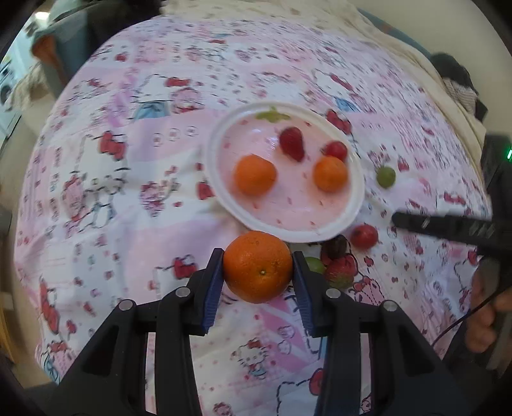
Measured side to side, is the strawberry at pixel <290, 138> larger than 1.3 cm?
yep

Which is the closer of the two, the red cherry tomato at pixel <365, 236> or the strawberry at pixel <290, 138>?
the red cherry tomato

